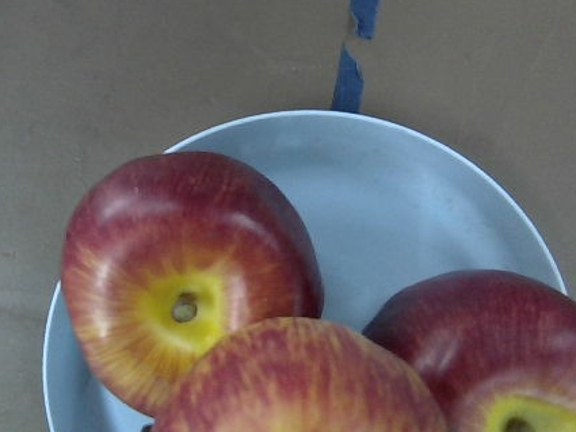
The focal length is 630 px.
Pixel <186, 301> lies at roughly 160 millimetres from the camera.
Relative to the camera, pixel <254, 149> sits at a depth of 213 millimetres.
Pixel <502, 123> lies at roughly 228 millimetres from the camera.
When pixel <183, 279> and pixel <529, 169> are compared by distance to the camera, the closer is pixel <183, 279>.
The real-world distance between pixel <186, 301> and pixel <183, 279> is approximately 6 millimetres.
